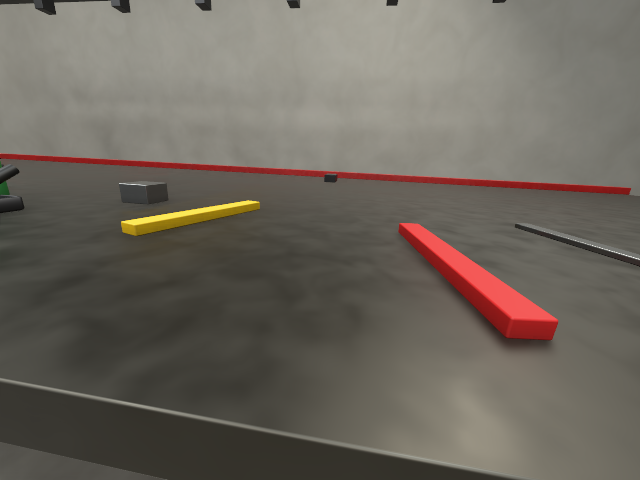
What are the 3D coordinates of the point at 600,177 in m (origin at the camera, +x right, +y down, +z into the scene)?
(2.576, -0.574, 2.465)

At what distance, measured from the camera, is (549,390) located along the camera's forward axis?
0.504 feet

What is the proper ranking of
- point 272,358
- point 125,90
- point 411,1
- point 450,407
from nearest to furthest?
1. point 450,407
2. point 272,358
3. point 411,1
4. point 125,90

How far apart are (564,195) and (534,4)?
1.971m

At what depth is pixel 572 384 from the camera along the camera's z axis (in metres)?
0.159

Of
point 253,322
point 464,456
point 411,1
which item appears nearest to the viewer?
point 464,456

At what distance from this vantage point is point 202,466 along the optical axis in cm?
13.7

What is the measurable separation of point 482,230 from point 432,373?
457 millimetres

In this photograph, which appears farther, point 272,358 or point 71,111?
point 71,111

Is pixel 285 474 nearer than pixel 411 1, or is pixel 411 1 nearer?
pixel 285 474

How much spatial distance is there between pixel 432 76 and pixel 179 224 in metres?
2.775

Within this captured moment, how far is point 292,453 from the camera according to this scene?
4.90 inches

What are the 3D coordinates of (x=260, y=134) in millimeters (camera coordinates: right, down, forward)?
(-625, -1108, 2820)

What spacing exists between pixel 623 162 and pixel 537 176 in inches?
26.86

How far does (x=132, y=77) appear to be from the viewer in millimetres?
2856

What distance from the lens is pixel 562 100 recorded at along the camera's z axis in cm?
234.7

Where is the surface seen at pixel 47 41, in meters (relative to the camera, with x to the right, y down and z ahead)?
(-2.930, -2.134, 2.886)

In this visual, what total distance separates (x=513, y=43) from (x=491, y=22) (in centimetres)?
25.9

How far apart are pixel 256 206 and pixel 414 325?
485 mm

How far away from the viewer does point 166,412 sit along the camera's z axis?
13.1 centimetres

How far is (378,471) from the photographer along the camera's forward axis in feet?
0.392

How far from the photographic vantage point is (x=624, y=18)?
2137 millimetres

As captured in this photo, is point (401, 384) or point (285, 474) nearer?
point (285, 474)
